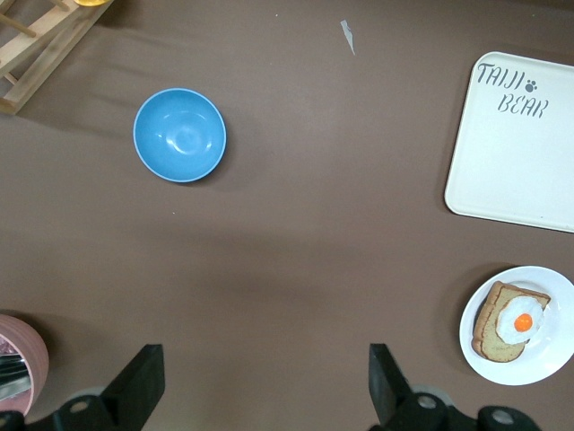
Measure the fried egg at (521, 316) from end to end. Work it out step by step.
Real size ≈ 8.7 cm
Opposite edges: (501, 338), (537, 301)
Size in the image = √((537 - 501)² + (338 - 301)²) = 52 px
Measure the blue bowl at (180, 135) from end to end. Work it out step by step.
Real size ≈ 13.6 cm
Opposite edges: (179, 88), (179, 181)
Size in the image = 181 - 88 = 93 px
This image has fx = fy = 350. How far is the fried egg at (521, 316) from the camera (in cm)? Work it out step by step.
Distance from the camera = focal length × real size / size in the image = 350 × 8.7 / 52 = 58.6 cm
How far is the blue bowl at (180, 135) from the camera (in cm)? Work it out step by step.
Distance from the camera = focal length × real size / size in the image = 350 × 13.6 / 93 = 51.2 cm
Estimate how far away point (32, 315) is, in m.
0.587
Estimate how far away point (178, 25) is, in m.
0.527
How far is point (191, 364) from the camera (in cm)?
61.2
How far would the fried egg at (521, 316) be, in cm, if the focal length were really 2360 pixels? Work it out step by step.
Distance from the camera = focal length × real size / size in the image = 2360 × 8.7 / 52 = 394.8 cm
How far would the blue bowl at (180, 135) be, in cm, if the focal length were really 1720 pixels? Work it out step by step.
Distance from the camera = focal length × real size / size in the image = 1720 × 13.6 / 93 = 251.5 cm
